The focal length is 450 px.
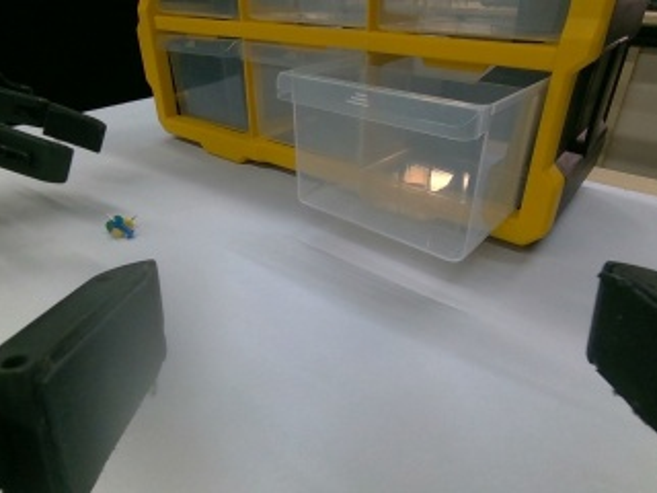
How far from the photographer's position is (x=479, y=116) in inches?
7.07

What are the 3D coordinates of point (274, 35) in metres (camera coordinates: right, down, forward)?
(-0.041, -0.157, 0.333)

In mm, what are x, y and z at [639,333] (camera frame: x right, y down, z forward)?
(48, 14, 68)

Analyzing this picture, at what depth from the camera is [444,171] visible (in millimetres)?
213

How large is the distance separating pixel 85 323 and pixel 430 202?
183 millimetres

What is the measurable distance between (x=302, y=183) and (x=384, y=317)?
0.097 metres

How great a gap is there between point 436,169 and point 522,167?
0.218ft

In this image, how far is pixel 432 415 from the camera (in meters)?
0.175

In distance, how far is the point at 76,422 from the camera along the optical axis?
6.2cm

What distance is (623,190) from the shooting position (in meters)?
0.351

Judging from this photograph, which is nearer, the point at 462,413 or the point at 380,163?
the point at 462,413

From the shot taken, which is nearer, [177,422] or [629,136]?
[177,422]

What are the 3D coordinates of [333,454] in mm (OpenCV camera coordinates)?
(2, 76, 162)

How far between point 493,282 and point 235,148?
0.848ft

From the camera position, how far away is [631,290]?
2.72 inches

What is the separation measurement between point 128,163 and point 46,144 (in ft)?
0.545

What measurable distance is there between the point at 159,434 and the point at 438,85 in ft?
0.769

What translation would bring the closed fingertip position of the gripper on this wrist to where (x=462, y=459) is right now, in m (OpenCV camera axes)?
(0.038, 0.070, 0.047)

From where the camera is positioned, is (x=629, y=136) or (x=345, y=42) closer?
(x=345, y=42)

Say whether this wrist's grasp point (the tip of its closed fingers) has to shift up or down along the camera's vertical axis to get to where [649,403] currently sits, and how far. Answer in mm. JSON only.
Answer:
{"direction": "down", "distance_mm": 18}

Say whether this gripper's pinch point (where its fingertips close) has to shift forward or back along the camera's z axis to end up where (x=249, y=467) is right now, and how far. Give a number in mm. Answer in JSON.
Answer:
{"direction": "forward", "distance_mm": 46}

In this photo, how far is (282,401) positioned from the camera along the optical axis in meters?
0.183

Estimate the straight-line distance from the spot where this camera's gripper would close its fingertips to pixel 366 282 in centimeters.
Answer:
14.1

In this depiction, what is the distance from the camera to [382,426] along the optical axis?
0.172 meters

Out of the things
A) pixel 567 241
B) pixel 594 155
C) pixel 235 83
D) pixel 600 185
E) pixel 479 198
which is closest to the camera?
pixel 479 198

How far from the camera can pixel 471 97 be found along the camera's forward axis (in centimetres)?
25.6

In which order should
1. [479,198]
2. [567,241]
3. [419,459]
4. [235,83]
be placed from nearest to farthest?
1. [419,459]
2. [479,198]
3. [567,241]
4. [235,83]
